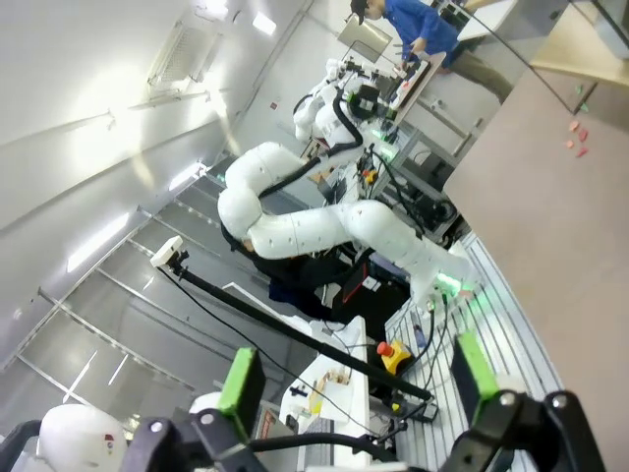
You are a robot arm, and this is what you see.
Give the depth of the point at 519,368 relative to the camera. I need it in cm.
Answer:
The depth is 54.8 centimeters.
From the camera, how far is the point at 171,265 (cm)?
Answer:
Its depth is about 56.5 centimeters.
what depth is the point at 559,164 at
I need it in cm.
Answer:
59.4 centimeters from the camera.
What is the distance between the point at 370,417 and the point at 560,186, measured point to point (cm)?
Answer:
About 66.0 centimeters.
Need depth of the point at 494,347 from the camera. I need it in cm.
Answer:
About 64.1 centimeters from the camera.
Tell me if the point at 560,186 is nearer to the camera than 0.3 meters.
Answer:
No.
